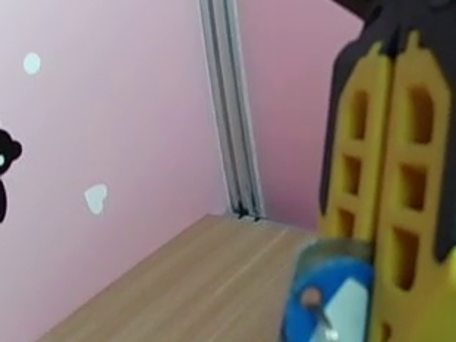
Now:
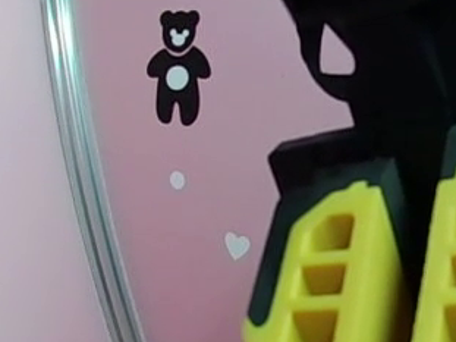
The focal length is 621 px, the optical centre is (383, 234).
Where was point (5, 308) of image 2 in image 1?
[101, 24]
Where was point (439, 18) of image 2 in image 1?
moved
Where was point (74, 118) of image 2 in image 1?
out of view
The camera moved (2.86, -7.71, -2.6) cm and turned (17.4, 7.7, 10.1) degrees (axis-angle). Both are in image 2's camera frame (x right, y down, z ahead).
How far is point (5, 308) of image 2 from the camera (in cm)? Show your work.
Match in image 1: (101, 24)
Lens distortion: too large to triangulate
Depth by eye ≈ 65.2 cm
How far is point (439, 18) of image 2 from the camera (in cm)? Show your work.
Match in image 1: it moved, so can't triangulate
Depth by eye ≈ 14.6 cm
